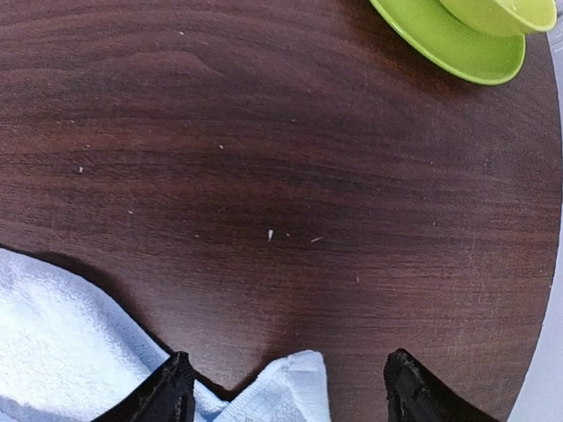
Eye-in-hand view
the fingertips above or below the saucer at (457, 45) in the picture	below
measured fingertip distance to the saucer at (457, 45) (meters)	0.211
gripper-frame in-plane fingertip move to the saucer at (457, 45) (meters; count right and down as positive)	0.114, -0.125
